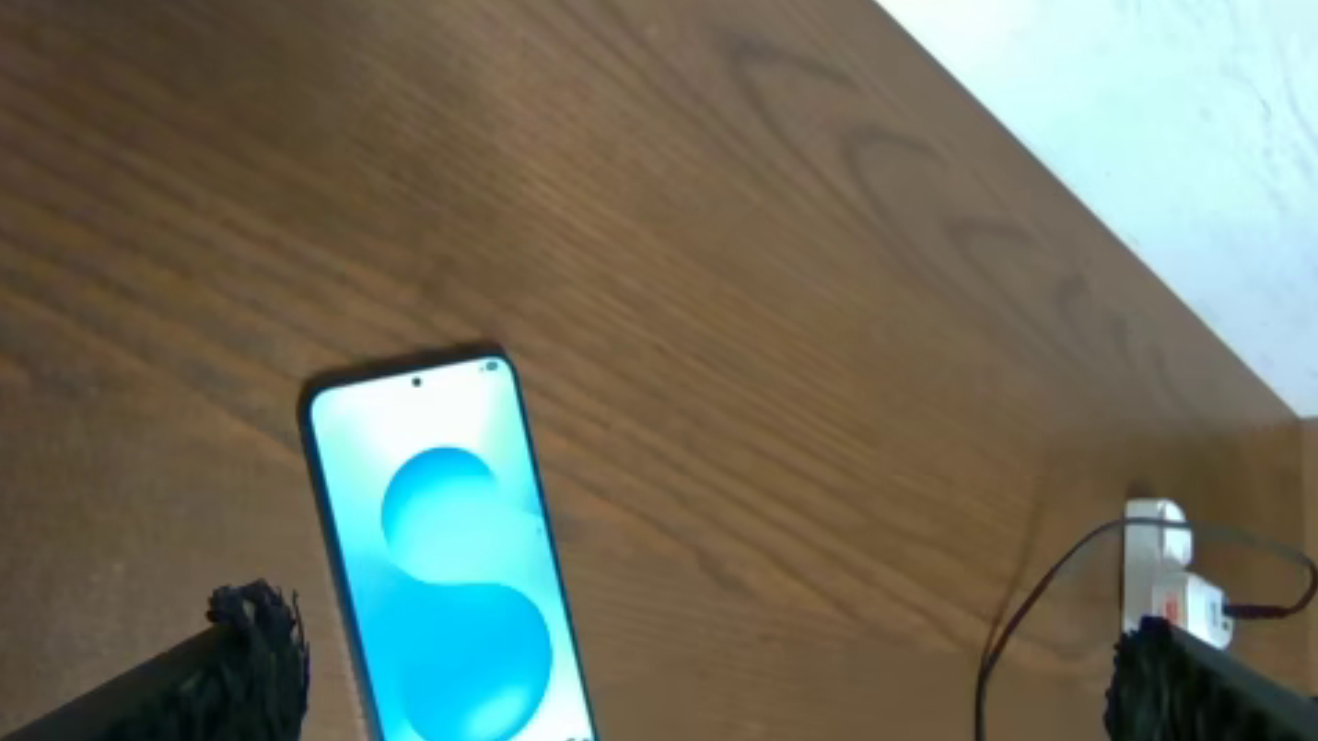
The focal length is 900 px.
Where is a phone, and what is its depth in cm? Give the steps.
Pixel: (413, 421)
Edge pixels: (346, 622), (559, 575)
Apparent size = √((559 − 346)² + (622 − 575)²) = 218 px
Actual size ≈ 7.3 cm
Depth = focal length × actual size / apparent size = 900 × 7.3 / 218 = 30.1 cm
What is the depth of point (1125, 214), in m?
0.696
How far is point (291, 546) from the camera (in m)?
0.271
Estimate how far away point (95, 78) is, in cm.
25.3
